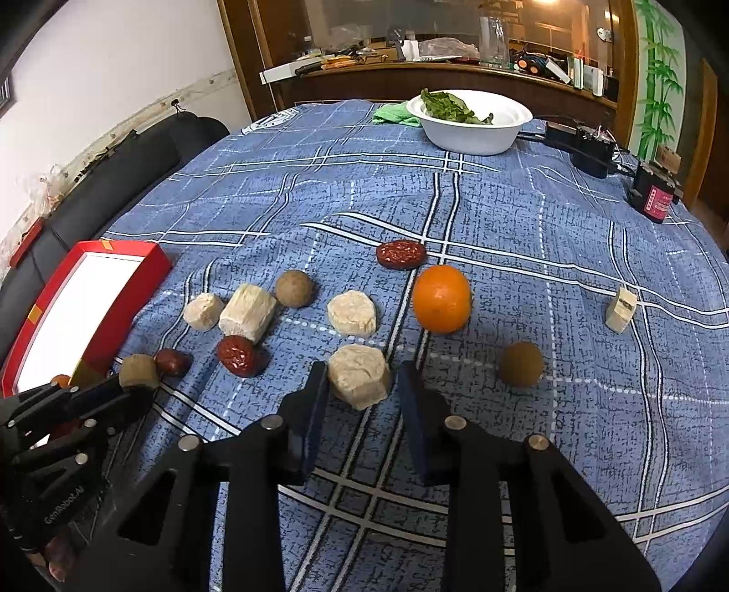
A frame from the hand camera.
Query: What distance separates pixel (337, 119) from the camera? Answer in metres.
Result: 0.392 m
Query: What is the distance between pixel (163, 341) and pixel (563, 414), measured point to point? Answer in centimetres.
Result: 22.9 cm
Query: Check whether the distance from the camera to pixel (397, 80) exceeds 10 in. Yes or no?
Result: yes
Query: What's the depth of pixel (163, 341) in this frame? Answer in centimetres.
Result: 15.1 cm
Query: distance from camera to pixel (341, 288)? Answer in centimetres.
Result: 15.6 cm
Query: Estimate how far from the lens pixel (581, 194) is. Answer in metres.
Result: 0.189 m
